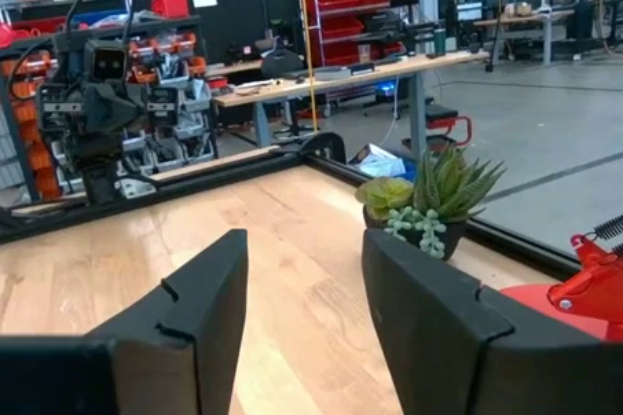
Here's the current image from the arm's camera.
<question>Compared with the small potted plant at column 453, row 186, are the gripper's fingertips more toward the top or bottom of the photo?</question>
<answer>bottom</answer>
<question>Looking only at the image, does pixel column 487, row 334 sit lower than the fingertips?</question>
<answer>yes</answer>
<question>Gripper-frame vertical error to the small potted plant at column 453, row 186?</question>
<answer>3.9 in down</answer>
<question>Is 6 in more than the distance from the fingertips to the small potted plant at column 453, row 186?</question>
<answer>no</answer>
